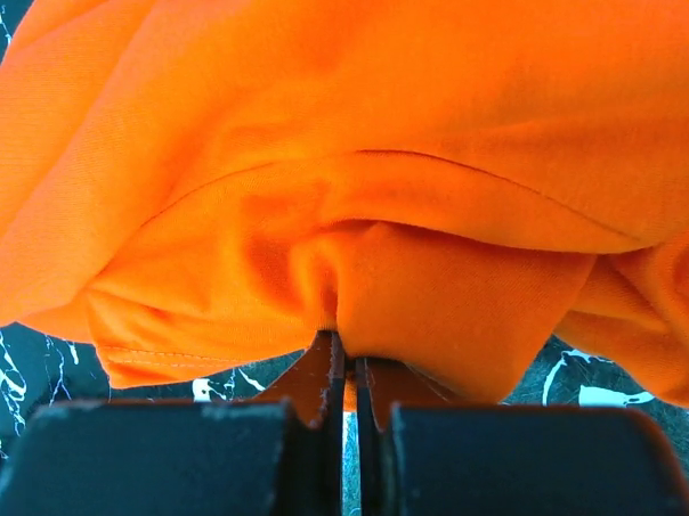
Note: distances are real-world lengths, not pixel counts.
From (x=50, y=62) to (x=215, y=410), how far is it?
0.133 meters

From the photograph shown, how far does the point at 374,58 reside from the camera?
0.100 metres

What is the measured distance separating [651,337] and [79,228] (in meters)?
0.156

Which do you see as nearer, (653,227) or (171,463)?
(171,463)

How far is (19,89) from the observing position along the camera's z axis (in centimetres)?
12.8

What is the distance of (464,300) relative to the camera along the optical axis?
0.106 meters

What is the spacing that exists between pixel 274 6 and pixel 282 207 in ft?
0.157

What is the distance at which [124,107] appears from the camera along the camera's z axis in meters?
0.113

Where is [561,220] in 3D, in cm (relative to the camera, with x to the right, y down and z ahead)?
(4.8, -0.8, 9.7)

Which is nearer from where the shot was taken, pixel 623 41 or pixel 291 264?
pixel 623 41

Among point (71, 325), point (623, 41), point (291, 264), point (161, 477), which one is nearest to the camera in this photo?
point (161, 477)

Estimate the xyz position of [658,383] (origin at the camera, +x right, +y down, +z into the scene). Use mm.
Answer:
(76, 30, 104)

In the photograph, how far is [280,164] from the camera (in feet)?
0.388

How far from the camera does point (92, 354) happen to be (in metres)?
0.227

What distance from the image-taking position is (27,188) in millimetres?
139

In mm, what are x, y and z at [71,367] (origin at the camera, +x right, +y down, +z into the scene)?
(-146, 59, 239)

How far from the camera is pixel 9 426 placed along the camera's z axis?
29.8 cm

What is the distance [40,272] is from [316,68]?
0.350 feet

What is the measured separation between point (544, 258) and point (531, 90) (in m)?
0.039

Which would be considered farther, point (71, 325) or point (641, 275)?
point (71, 325)

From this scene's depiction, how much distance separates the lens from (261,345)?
0.140 metres

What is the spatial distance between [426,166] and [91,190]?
0.091 m

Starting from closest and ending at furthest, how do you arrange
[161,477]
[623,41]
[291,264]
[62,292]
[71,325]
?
[161,477], [623,41], [291,264], [62,292], [71,325]
